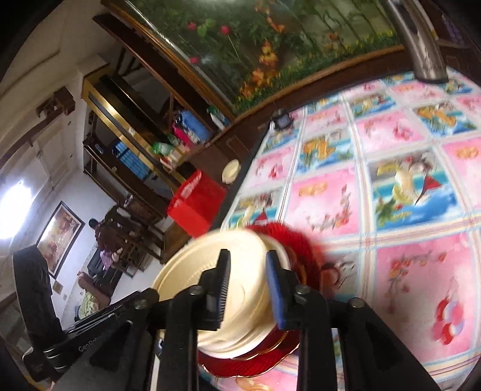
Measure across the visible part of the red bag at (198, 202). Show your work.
True size ≈ 23.2 cm
Opposite edges: (180, 226), (215, 182)
Size in the image = √((215 − 180)² + (226 − 182)²) = 56 px
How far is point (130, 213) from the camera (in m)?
1.312
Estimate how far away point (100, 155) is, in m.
2.766
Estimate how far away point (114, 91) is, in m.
1.511
